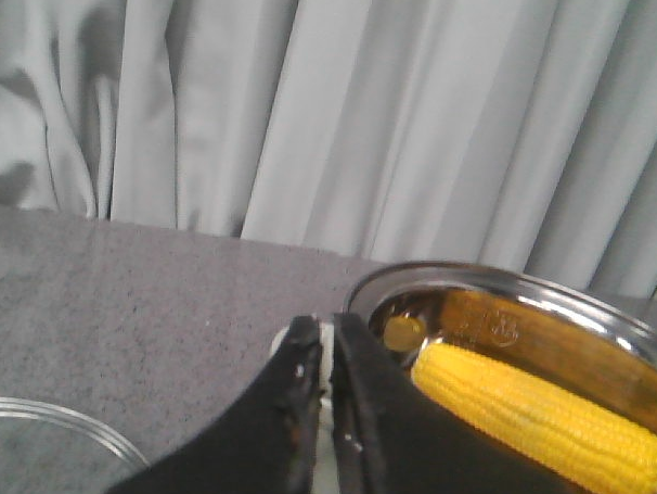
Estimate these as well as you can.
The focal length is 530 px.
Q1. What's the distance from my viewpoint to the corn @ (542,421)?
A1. Approx. 33.6 centimeters.

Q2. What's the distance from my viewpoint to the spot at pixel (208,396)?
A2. Approx. 42.4 centimeters.

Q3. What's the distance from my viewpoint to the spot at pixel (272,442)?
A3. Approx. 6.6 centimeters.

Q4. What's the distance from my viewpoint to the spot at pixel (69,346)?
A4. Approx. 44.2 centimeters.

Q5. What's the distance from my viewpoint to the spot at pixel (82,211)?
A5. Approx. 66.0 centimeters.

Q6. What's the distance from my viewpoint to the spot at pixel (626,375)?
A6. Approx. 36.8 centimeters.

